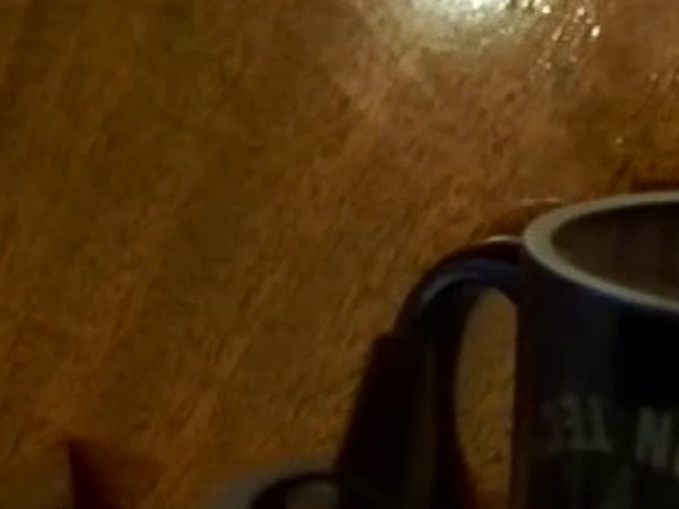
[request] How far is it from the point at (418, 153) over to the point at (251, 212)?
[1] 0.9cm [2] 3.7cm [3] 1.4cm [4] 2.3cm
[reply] [2]
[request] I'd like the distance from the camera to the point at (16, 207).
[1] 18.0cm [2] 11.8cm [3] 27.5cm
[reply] [3]
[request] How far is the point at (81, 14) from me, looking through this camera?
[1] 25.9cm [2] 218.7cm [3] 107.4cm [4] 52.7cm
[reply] [1]
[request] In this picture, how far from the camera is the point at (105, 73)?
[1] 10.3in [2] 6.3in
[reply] [1]
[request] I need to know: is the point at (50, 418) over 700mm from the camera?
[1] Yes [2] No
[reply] [2]
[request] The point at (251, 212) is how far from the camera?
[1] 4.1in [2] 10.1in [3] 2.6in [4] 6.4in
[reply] [2]
